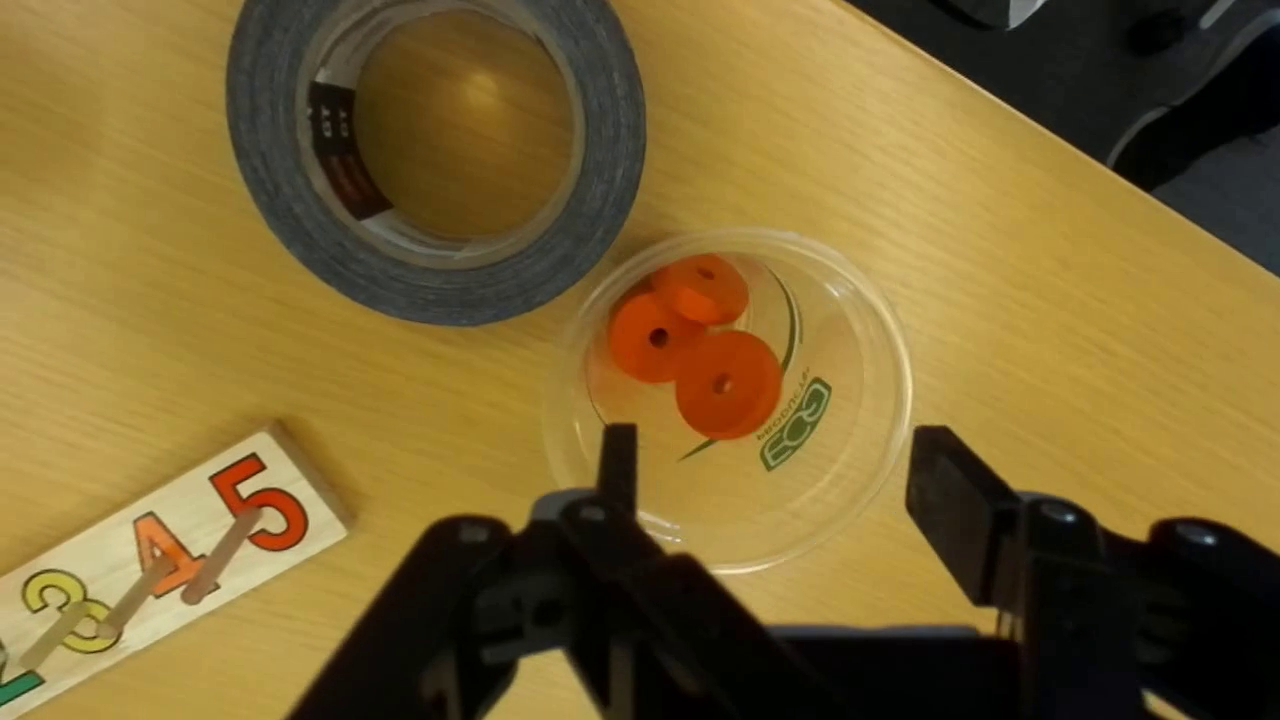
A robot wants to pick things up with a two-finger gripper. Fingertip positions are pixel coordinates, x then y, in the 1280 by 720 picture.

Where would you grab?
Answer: [[100, 578], [172, 615]]

